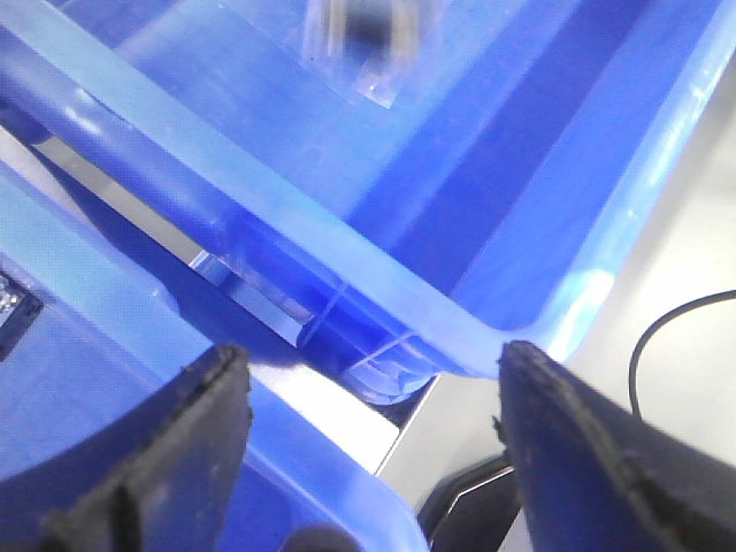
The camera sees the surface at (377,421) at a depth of 31 centimetres.
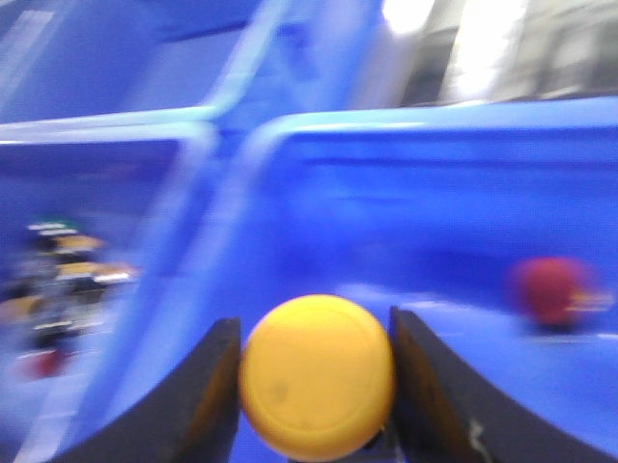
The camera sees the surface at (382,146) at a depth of 26 centimetres.
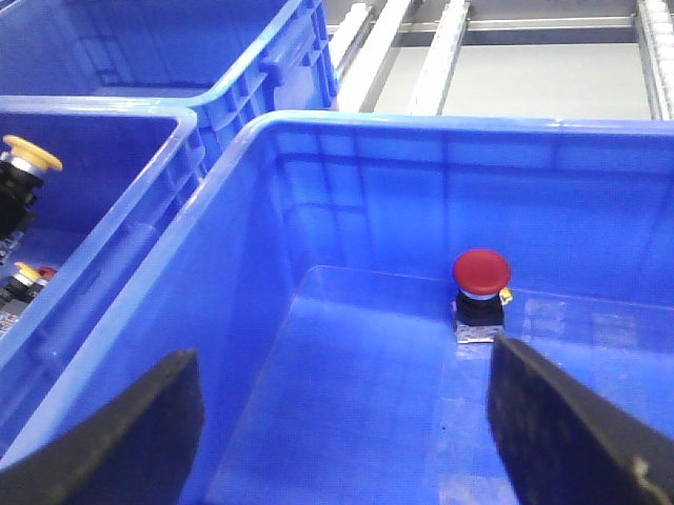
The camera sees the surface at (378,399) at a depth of 37 centimetres.
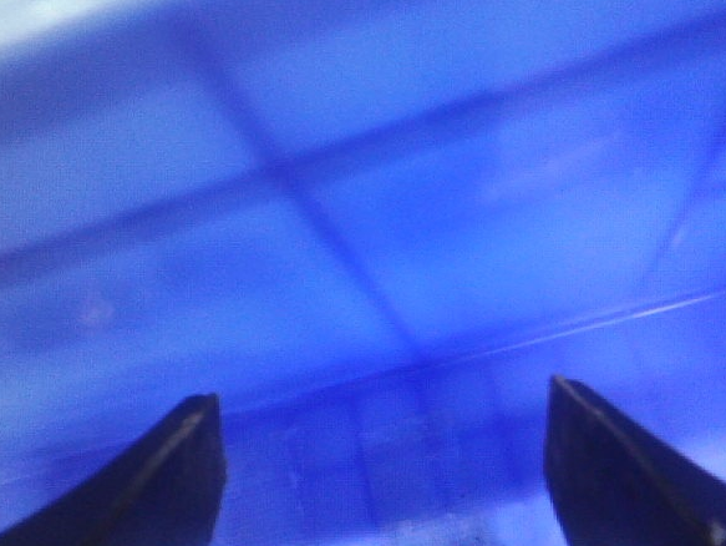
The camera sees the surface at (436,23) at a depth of 6 centimetres.
